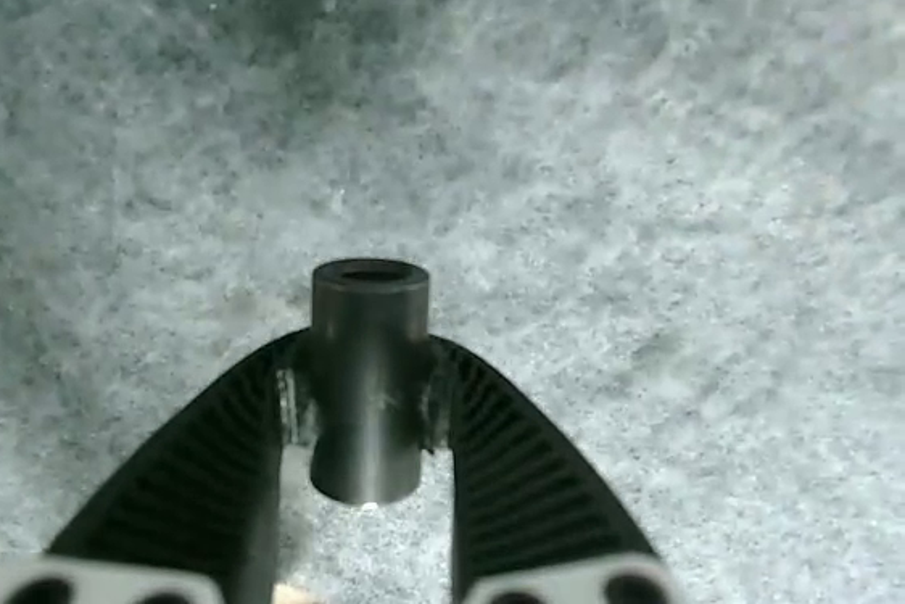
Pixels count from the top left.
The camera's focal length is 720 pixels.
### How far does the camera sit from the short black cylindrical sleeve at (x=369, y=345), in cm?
10.9 cm

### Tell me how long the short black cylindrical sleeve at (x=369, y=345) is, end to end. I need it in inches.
1.5 in

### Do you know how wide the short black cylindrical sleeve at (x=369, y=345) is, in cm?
1.9 cm

